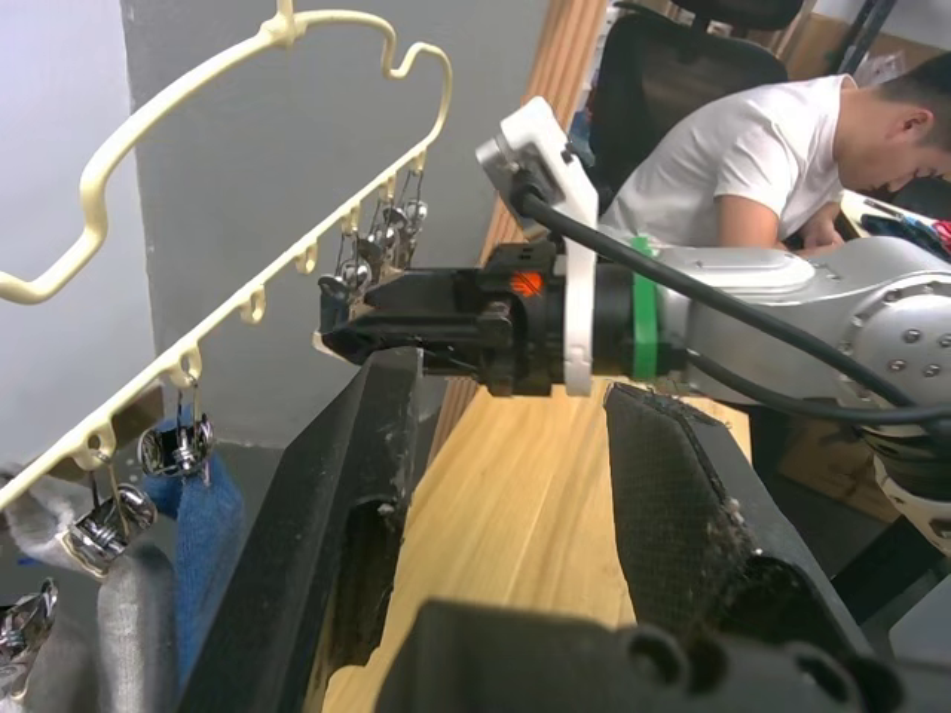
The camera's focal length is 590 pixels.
Prompt: Across, is the white sleeve near (x=758, y=167) bigger than 70 mm?
Response: Yes

Prompt: How far is the white sleeve near (x=758, y=167) from me, looking through this camera (millimetres)?
Response: Roughly 900 mm.

